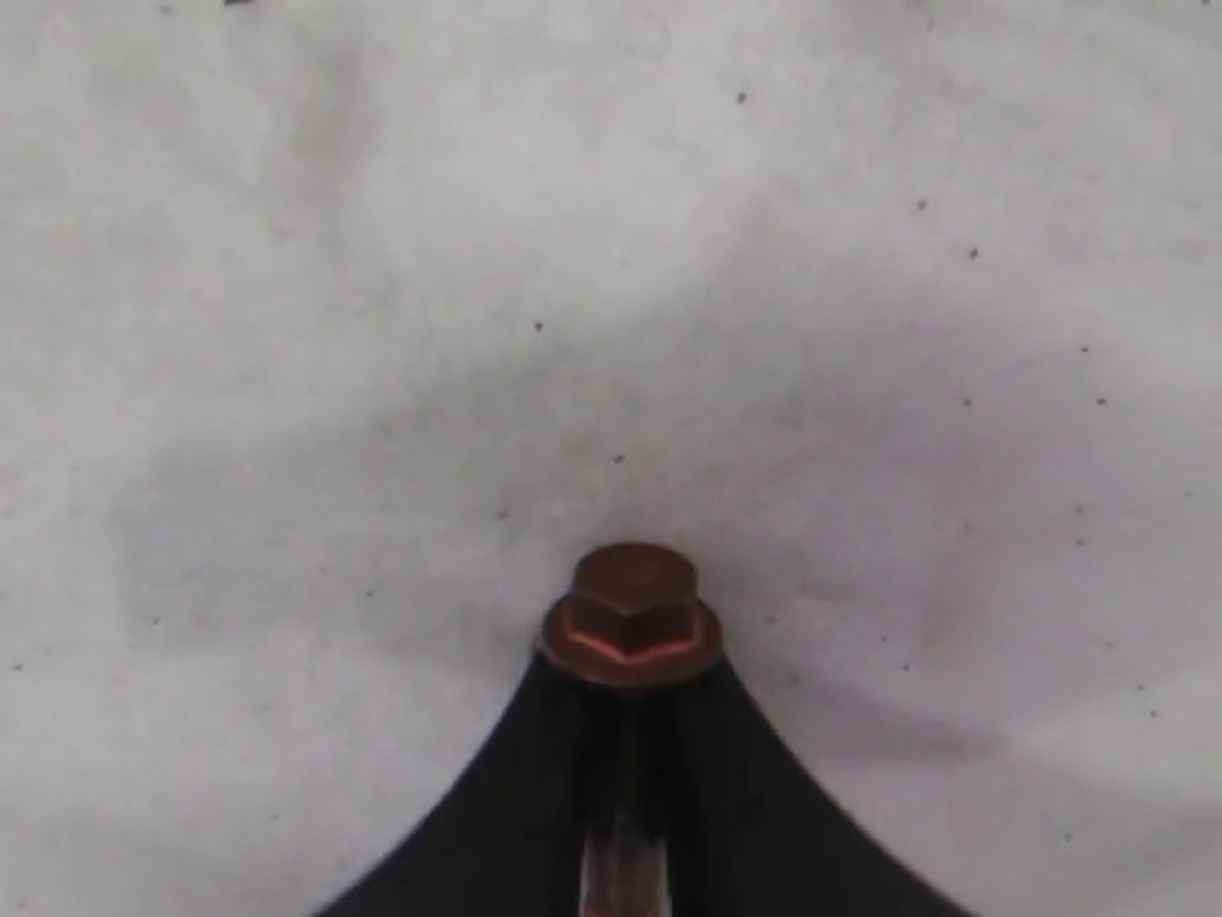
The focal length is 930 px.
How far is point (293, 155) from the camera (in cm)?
9.8
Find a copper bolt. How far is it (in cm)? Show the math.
Pixel: (631, 616)
Opposite edges: (547, 617), (716, 617)
Size in the image = 716 − 547 = 169 px
Real size ≈ 2.0 cm
Distance from the camera = focal length × real size ÷ size in the image = 930 × 2.0 ÷ 169 = 11.0 cm
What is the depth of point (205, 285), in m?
0.102
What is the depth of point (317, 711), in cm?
12.1
